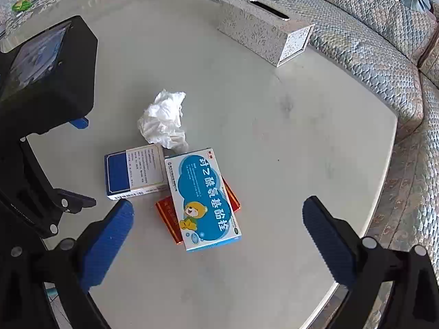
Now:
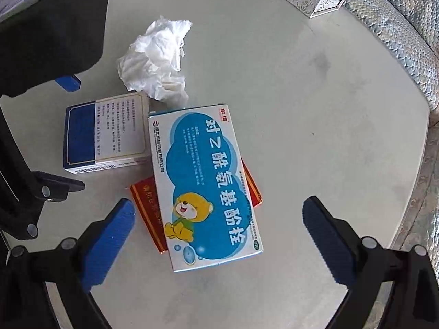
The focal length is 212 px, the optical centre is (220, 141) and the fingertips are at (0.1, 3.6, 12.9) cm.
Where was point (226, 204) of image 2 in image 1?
[215, 206]
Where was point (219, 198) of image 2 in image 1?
[210, 203]
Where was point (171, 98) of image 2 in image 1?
[177, 147]
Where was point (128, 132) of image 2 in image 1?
[151, 170]
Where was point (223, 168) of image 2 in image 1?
[212, 186]
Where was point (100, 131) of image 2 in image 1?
[131, 170]
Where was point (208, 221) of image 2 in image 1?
[205, 217]
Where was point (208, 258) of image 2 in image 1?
[206, 239]
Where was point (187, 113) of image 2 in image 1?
[188, 156]
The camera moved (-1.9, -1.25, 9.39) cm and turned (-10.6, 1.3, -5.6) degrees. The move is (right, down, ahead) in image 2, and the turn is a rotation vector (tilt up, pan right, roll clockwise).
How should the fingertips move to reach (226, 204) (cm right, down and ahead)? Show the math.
Match in image 1: (215, 206)
Lens distortion: small
With the camera's turn undone = (215, 206) rotated by (10.6, -1.3, 5.6) degrees = (206, 164)
Parallax in y = 164 - 204 = -40 px
Pixels from centre = 164 - 141 = 23 px
Depth = (focal length * move down - pixels from centre * move ahead) / parallax = (212 * (-1.25) - 23 * 9.39) / (-40) = (-265 - 215.97) / (-40) = -480.97 / (-40) = 12.0 cm
Right of the camera = (x - centre x) * depth / focal length = (226 - 220) * 12.0 / 212 = 0.3 cm
Down from the camera = (y - centre y) * depth / focal length = (204 - 141) * 12.0 / 212 = 3.6 cm
From the fingertips = (right, down, depth) - fingertips = (0.3, 3.6, 12.0) - (0.1, 3.6, 12.9) = (0.2, 0.0, -0.9) cm
Would the fingertips close on that exact spot? yes
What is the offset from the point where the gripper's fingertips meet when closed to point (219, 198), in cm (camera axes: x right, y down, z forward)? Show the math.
Match in image 1: (210, 203)
Lens distortion: small
With the camera's turn undone = (210, 203) rotated by (10.6, -1.3, 5.6) degrees = (202, 161)
Parallax in y = 161 - 198 = -37 px
Pixels from centre = 161 - 141 = 20 px
Depth = (focal length * move down - pixels from centre * move ahead) / parallax = (212 * (-1.25) - 20 * 9.39) / (-37) = (-265 - 187.8) / (-37) = -452.8 / (-37) = 12.2 cm
Right of the camera = (x - centre x) * depth / focal length = (219 - 220) * 12.2 / 212 = -0.1 cm
Down from the camera = (y - centre y) * depth / focal length = (198 - 141) * 12.2 / 212 = 3.3 cm
From the fingertips = (right, down, depth) - fingertips = (-0.1, 3.3, 12.2) - (0.1, 3.6, 12.9) = (-0.2, -0.3, -0.7) cm
Would the fingertips close on that exact spot? yes
